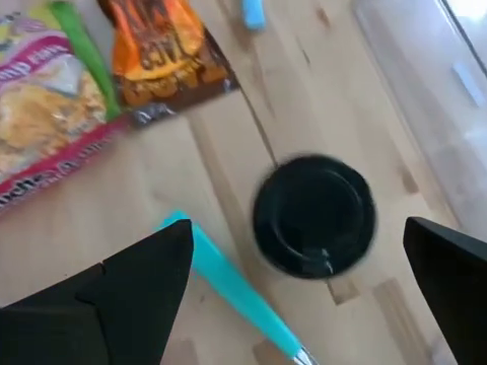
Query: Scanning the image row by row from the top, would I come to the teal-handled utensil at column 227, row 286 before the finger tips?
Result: No.
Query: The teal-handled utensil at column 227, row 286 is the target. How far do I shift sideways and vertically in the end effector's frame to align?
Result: In gripper coordinates, pointing the fingers straight at the teal-handled utensil at column 227, row 286 calls for a shift of 3.9 centimetres to the left and 7.0 centimetres down.
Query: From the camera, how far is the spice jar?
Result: Roughly 11.6 centimetres from the viewpoint.
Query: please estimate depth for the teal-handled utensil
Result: Estimated at 19.4 centimetres.
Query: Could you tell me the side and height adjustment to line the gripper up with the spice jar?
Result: 0.3 centimetres to the right and 0.4 centimetres up, roughly.
